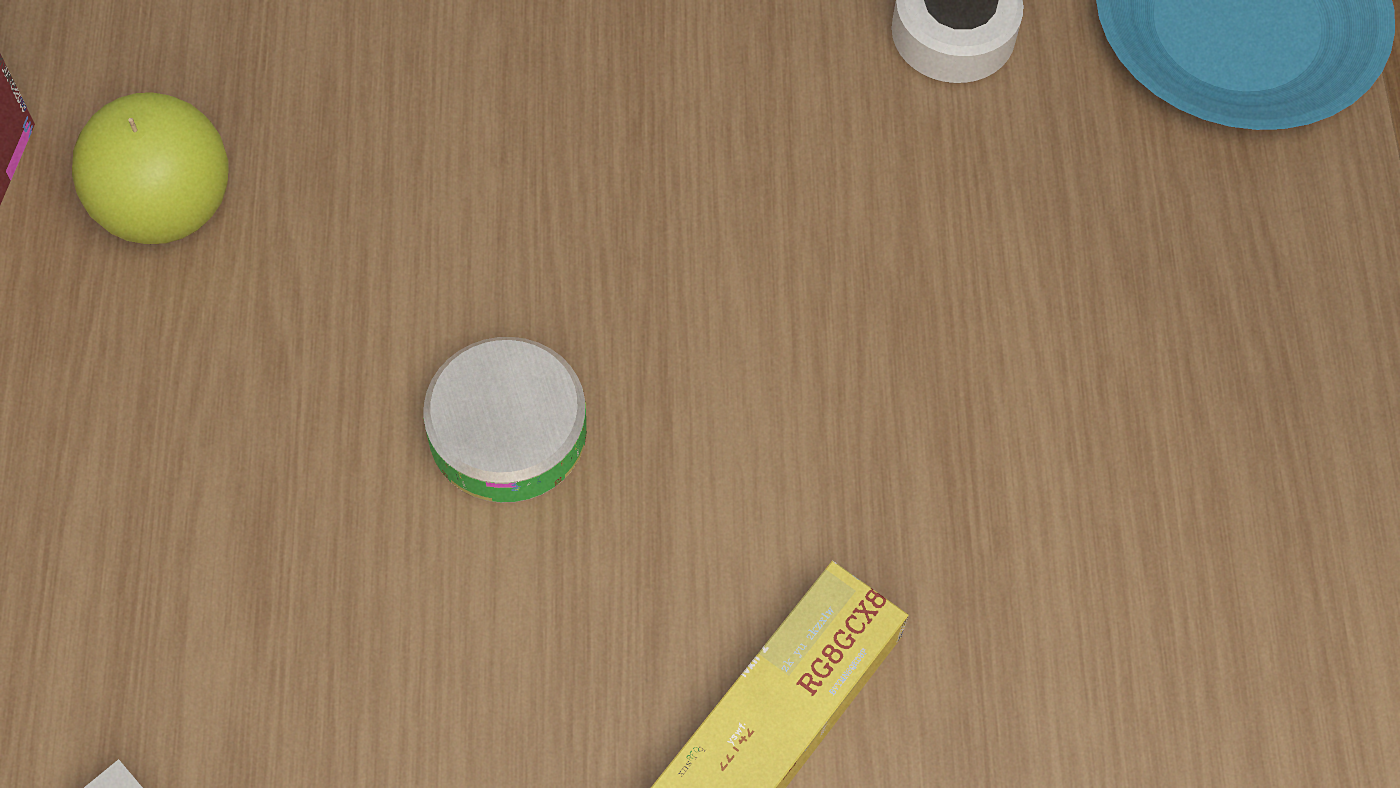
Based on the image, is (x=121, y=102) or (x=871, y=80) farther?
(x=871, y=80)

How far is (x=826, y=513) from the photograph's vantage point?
1.089 metres

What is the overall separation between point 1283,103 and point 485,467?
0.515 meters

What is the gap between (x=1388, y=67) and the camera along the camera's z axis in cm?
213.3

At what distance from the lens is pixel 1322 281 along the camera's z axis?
1157 millimetres

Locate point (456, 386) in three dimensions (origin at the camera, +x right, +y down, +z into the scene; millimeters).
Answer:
(-128, -4, 1078)

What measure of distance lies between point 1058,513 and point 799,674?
0.179 metres

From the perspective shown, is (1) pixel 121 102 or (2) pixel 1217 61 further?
(2) pixel 1217 61

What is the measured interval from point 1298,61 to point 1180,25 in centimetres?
7.2

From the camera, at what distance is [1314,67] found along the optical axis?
1.214 m

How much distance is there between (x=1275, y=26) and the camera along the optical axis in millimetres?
1228

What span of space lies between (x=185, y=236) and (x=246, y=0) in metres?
0.175

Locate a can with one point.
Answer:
[505,419]

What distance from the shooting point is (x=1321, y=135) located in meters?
1.200

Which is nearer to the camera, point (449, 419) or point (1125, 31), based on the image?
point (449, 419)

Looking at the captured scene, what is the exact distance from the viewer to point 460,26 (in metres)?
1.220

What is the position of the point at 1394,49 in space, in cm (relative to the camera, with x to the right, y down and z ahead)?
(72.7, -36.0, 214.3)

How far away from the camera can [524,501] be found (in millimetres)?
1088
